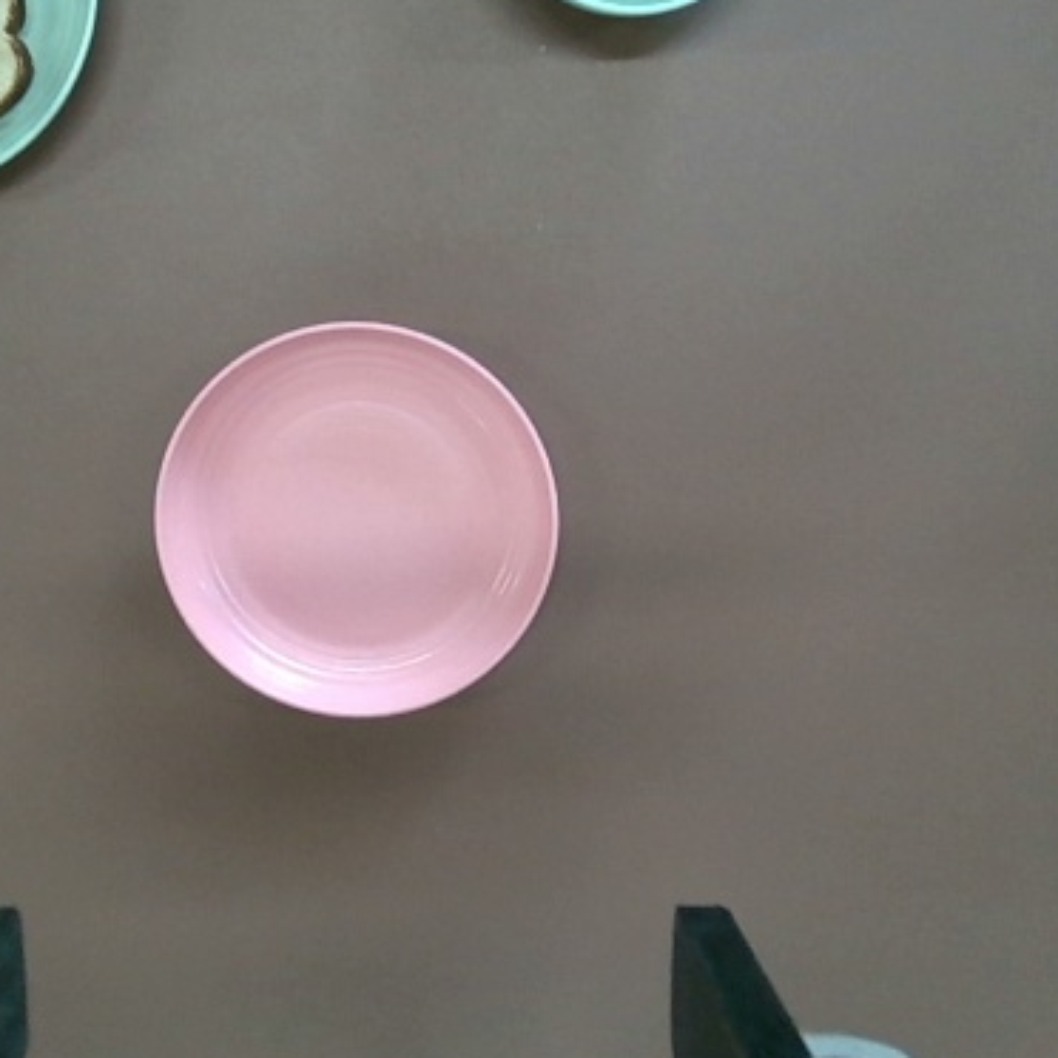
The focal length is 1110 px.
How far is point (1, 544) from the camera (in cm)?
56.9
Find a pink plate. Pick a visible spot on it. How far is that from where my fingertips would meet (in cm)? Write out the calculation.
Where the fingertips would meet: at (352, 932), depth ~ 16.4 cm
Pink plate: at (354, 521), depth ~ 56.1 cm
Ahead = object depth - fingertip depth = 56.1 - 16.4 = 39.7 cm
Right of the fingertips ~ -2.4 cm
Down from the fingertips ~ -5.9 cm
Total distance = sqrt(ahead**2 + right**2 + down**2) = sqrt(39.7**2 + (-2.4)**2 + (-5.9)**2) = 40.2 cm
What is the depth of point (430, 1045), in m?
0.618
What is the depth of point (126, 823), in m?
0.596
